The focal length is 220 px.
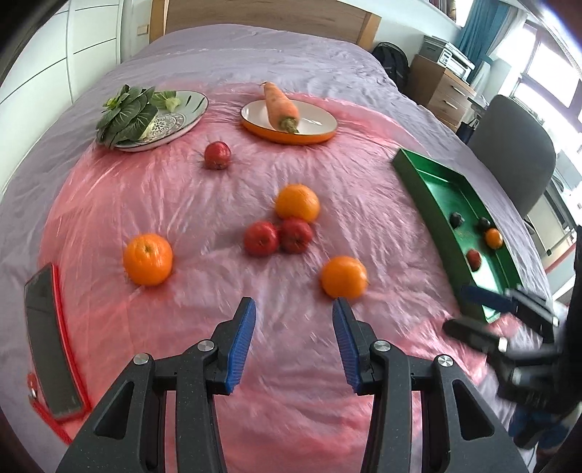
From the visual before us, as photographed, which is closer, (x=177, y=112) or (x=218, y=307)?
(x=218, y=307)

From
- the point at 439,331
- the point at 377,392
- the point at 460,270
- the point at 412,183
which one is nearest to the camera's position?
the point at 377,392

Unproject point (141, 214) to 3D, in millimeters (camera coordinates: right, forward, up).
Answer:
(-153, 189, 31)

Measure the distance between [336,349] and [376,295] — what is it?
0.213ft

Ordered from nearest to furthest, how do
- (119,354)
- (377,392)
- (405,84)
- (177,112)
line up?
(377,392) < (119,354) < (177,112) < (405,84)

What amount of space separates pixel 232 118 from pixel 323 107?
192 millimetres

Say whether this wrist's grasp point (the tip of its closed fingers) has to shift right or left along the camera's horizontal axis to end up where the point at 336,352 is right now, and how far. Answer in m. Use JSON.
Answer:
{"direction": "right", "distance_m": 0.035}

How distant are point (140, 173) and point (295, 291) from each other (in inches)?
9.09

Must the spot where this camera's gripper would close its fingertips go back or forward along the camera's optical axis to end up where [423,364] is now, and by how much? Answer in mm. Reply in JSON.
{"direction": "back", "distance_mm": 64}

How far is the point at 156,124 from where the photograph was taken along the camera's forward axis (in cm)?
30.8

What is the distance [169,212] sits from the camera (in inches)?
7.93

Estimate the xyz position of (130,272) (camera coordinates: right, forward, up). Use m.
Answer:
(-0.131, 0.146, -0.022)

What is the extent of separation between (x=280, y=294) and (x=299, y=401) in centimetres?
9.0

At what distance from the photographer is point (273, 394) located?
132 millimetres

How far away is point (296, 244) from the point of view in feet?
0.67

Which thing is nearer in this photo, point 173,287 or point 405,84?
point 173,287

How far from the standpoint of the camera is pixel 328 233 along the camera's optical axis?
8.97 inches

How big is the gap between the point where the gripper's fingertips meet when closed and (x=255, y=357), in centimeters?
5.5

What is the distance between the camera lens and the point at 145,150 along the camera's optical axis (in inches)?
9.86

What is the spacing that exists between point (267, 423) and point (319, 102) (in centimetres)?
50.8

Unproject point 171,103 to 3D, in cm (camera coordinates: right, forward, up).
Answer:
(-23.5, 32.4, 27.8)

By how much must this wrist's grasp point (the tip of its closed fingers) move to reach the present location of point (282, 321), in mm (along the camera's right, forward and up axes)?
(-7, 37, -24)

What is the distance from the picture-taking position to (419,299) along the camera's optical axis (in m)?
0.20

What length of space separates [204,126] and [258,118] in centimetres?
9.2

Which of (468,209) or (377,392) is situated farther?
(468,209)

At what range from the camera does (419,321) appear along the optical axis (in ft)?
0.60

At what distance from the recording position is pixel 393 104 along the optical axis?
0.65 meters
